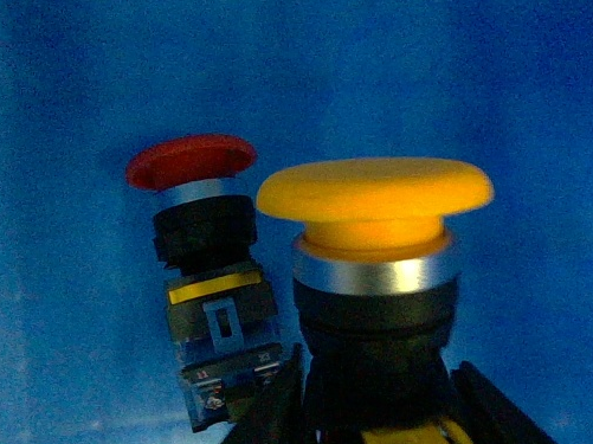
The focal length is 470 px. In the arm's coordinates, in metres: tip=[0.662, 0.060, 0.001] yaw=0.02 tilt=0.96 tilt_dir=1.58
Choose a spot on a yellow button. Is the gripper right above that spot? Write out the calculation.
Yellow button: at (374, 253)
Where the gripper would land: (376, 376)
Gap right in the image: about -0.004 m
Gap up in the image: about 0.014 m
Image right, in the arm's axes = (cos(yaw), sin(yaw)) = (cos(0.02), sin(0.02)) = (1.000, 0.020)
Image up, in the arm's axes = (-sin(yaw), cos(yaw)) = (-0.020, 1.000)
Move = gap right * image right + gap up * image up = -0.004 * (1.000, 0.020) + 0.014 * (-0.020, 1.000) = (-0.004, 0.014) m
New position = tip + move = (0.662, 0.060) + (-0.004, 0.014) = (0.658, 0.074) m
Length of the move = sqrt((-0.004)^2 + 0.014^2) = 0.015 m
Lined up (within 0.02 m)? 0.015 < 0.02, so yes
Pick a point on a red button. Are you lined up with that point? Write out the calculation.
Red button: at (202, 235)
Where the gripper would land: (376, 376)
Gap right in the image: about -0.048 m
Gap up in the image: about 0.045 m
Image right, in the arm's axes = (cos(yaw), sin(yaw)) = (cos(0.02), sin(0.02)) = (1.000, 0.020)
Image up, in the arm's axes = (-sin(yaw), cos(yaw)) = (-0.020, 1.000)
Move = gap right * image right + gap up * image up = -0.048 * (1.000, 0.020) + 0.045 * (-0.020, 1.000) = (-0.049, 0.044) m
New position = tip + move = (0.662, 0.060) + (-0.049, 0.044) = (0.613, 0.104) m
Length of the move = sqrt((-0.049)^2 + 0.044^2) = 0.066 m
Lined up (within 0.02 m)? 0.066 >= 0.02, so no
